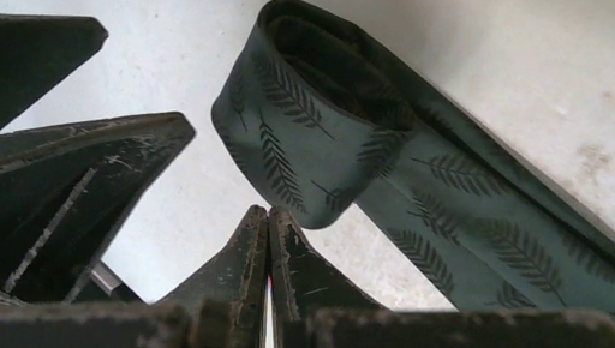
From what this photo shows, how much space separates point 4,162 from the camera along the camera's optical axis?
0.443ft

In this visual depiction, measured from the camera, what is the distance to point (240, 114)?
209 millimetres

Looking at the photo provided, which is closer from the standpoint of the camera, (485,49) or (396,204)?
(485,49)

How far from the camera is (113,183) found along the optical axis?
0.565ft

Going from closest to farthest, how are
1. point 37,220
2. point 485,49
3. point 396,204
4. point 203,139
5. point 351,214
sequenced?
point 37,220, point 485,49, point 396,204, point 351,214, point 203,139

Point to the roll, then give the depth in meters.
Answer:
(302, 111), 0.186 meters

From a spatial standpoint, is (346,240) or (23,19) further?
(346,240)

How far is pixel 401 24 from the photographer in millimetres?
212

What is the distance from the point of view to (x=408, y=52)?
21.4 centimetres

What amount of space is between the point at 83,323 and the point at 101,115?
0.337 m

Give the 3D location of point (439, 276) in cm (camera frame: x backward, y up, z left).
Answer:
(-23.6, -4.5, -5.8)

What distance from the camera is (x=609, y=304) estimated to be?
19.8 cm

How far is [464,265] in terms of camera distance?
0.227 meters

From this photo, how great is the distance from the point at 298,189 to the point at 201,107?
0.113 m

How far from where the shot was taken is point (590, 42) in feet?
0.592

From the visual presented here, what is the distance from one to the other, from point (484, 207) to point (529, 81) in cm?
5.2

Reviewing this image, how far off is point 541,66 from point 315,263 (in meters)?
0.135

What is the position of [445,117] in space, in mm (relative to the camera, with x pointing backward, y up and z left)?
(-213, 23, -55)
